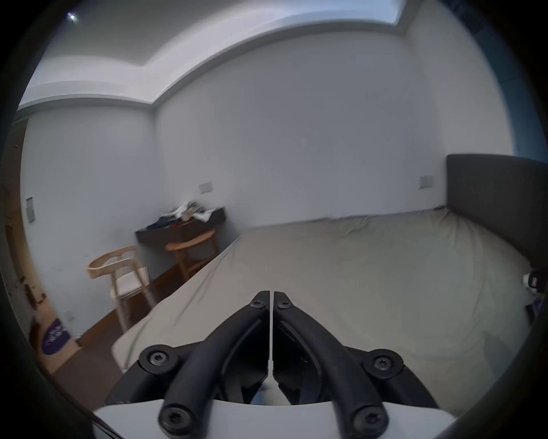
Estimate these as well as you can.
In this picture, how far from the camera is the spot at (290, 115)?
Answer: 4 ft.
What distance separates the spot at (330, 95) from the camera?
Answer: 4 ft.
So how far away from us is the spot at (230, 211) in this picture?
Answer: 6 ft.
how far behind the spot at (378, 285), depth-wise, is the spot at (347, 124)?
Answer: 2 ft.
